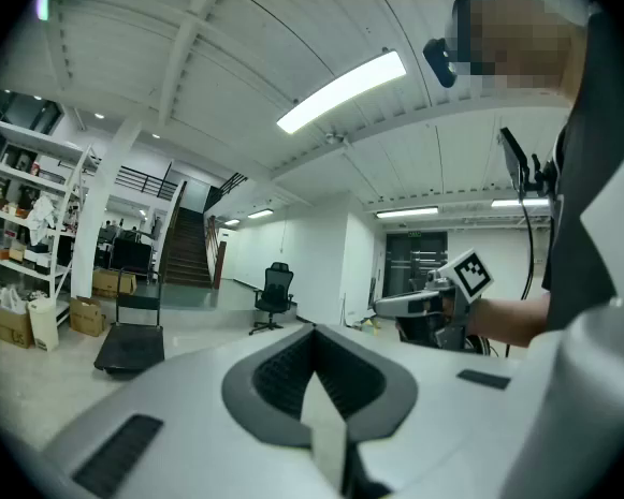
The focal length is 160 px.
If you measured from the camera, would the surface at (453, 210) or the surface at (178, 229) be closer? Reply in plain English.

The surface at (453, 210), I think.

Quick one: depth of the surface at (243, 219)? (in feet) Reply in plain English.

It's roughly 20.6 ft from the lens.

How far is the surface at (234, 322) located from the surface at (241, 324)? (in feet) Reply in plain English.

I'd say 0.4 ft.

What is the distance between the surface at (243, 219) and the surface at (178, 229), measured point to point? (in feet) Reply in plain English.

I'd say 8.1 ft.

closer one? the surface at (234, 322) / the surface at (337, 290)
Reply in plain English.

The surface at (234, 322) is in front.

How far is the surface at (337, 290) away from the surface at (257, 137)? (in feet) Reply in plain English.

approx 9.4 ft

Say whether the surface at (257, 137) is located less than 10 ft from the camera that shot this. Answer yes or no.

Yes

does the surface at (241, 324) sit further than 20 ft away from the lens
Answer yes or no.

No

